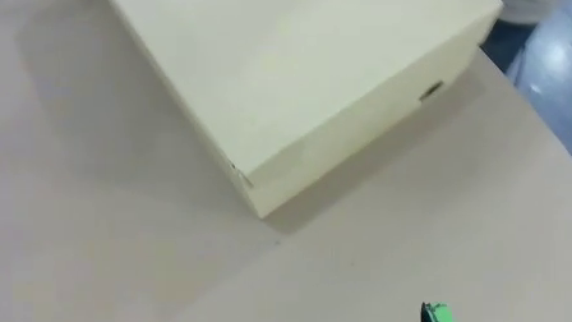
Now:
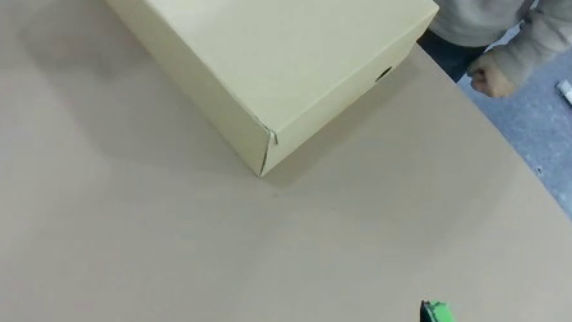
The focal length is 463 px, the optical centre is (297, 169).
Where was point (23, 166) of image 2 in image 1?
[4, 185]
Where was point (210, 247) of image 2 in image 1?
[192, 300]
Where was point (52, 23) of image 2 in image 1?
[52, 26]
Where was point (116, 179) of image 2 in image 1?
[96, 208]
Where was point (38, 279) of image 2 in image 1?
[8, 311]
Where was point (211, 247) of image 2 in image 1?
[194, 300]
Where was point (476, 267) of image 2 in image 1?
out of view
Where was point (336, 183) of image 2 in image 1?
[360, 232]
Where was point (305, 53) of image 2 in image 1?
[305, 62]
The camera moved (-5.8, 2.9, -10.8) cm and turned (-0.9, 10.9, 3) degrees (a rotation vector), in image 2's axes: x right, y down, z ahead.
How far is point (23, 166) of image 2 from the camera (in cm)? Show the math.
Match in image 1: (4, 185)
Lens distortion: too large to triangulate
Estimated depth ≈ 43.1 cm
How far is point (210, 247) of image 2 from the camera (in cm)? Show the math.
Match in image 1: (192, 300)
Lens distortion: too large to triangulate
Estimated depth ≈ 43.9 cm
